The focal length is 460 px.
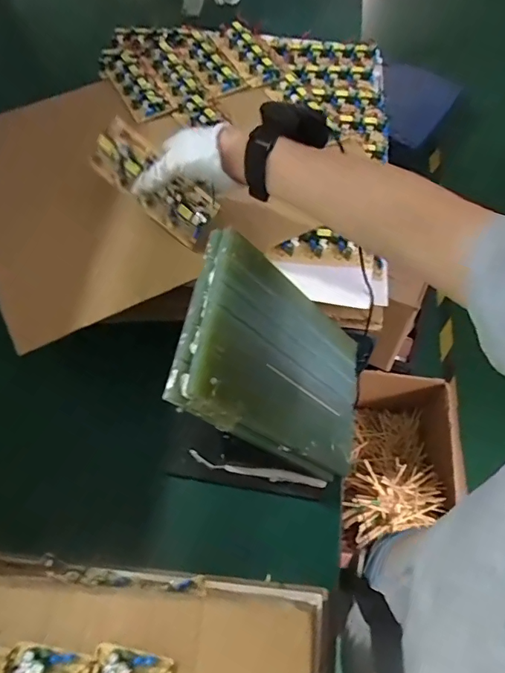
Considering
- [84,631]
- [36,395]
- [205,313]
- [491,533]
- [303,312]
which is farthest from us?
[36,395]

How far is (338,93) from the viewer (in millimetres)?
695

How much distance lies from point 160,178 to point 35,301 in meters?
0.196

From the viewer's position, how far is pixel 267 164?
43.5 cm

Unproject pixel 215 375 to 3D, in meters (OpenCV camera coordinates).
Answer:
(-0.031, 0.033, 0.389)

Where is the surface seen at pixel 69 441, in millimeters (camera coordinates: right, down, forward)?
(-341, 197, 863)

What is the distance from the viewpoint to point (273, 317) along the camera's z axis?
1.568ft

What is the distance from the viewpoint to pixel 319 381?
1.691 ft

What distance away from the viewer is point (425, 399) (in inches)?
46.83

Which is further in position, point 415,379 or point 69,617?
point 415,379

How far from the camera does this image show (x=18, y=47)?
1.127 meters

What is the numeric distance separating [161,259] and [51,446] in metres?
0.485

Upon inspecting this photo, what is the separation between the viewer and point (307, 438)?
470 millimetres

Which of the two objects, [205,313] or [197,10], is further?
[197,10]

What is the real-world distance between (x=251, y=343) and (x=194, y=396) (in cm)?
9.0

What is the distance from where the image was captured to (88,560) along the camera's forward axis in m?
0.797

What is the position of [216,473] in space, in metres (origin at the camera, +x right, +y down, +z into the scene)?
(-0.041, 0.160, 0.529)

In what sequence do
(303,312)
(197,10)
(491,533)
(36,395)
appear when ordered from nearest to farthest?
(491,533), (303,312), (36,395), (197,10)

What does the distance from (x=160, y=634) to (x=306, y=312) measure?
346 millimetres

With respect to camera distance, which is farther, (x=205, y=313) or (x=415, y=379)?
(x=415, y=379)

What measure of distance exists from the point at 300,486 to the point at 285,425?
0.375 ft

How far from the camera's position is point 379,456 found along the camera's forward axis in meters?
1.209

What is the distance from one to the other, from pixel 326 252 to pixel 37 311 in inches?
13.19
